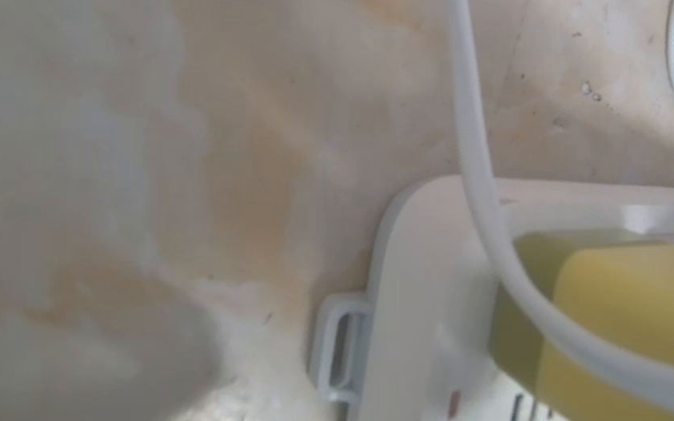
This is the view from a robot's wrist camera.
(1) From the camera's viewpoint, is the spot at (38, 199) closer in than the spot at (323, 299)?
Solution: yes
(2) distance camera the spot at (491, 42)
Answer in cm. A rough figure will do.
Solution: around 12 cm
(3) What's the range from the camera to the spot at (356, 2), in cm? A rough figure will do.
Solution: around 10 cm
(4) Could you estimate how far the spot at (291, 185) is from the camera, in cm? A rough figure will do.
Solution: around 10 cm
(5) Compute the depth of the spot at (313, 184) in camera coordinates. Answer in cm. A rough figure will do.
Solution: around 10 cm
